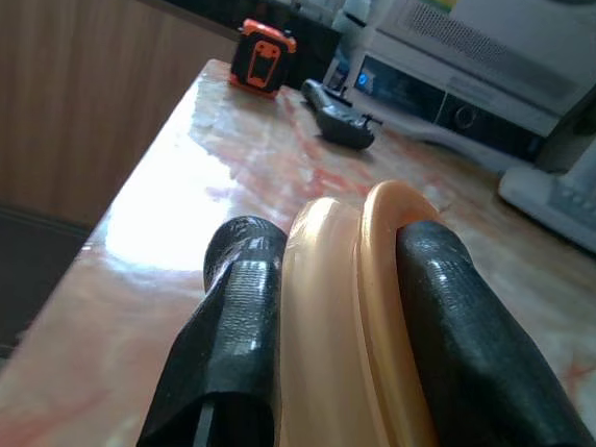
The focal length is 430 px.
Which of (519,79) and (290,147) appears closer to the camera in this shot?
(290,147)

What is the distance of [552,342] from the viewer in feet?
1.145

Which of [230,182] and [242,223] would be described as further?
[230,182]

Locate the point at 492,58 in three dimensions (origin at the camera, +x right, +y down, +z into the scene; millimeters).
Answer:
(360, -305, 763)

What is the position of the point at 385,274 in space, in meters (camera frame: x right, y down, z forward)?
(0.016, 0.009, 0.076)

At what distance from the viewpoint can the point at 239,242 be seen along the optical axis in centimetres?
8.7

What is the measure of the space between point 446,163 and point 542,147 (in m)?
0.271

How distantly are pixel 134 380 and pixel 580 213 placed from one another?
28.98 inches

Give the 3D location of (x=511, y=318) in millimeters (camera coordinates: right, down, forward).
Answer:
(33, 15, 64)

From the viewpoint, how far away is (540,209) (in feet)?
2.140

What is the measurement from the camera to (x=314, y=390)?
0.213 feet

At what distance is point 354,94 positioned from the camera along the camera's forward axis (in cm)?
79.9

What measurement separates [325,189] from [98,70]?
2.761 feet

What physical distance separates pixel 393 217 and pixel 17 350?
0.517ft

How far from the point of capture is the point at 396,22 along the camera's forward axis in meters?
0.733

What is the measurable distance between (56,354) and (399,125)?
74.1 centimetres

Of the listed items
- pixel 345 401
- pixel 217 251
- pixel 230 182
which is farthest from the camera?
pixel 230 182

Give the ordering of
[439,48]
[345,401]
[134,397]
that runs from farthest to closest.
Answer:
[439,48] → [134,397] → [345,401]

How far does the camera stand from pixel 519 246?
0.547 metres

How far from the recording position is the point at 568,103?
80.7 centimetres

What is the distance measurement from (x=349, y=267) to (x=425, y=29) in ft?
2.553

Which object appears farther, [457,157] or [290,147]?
[457,157]

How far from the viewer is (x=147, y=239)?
0.250 metres
